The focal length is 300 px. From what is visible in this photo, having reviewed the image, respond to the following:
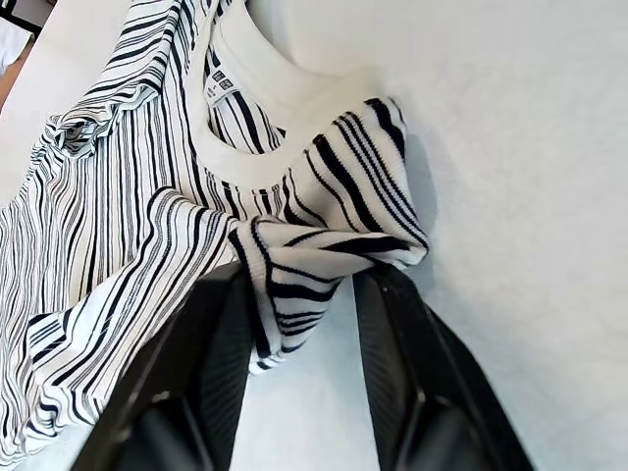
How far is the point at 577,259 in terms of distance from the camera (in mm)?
79

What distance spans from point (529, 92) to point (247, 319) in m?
0.109

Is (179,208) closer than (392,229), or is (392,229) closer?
(392,229)

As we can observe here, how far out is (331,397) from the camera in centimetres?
10.6

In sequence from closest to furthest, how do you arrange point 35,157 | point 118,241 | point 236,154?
1. point 236,154
2. point 118,241
3. point 35,157

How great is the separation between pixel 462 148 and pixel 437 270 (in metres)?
0.041

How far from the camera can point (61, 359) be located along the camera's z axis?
0.545 ft

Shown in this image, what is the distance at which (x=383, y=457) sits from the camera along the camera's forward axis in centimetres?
6.6

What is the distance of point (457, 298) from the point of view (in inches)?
3.60

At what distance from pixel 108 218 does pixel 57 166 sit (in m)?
0.144

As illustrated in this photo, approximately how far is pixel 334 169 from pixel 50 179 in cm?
35.6

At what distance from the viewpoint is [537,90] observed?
0.299 ft

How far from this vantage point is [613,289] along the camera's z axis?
0.075 meters

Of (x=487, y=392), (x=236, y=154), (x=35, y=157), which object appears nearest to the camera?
(x=487, y=392)

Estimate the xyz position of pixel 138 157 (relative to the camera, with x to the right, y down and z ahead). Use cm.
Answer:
(-12.2, -6.5, 20.6)

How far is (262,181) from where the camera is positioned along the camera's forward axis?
137 millimetres

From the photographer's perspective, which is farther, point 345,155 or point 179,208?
point 179,208

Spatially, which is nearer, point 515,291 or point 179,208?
point 515,291

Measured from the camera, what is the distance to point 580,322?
0.252 feet

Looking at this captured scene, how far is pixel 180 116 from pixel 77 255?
149mm

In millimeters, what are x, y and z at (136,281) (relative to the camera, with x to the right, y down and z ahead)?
(-93, 16, 155)

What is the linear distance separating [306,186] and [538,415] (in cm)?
9.1

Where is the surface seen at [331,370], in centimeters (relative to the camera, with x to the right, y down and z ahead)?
(0.6, 4.3, 10.7)
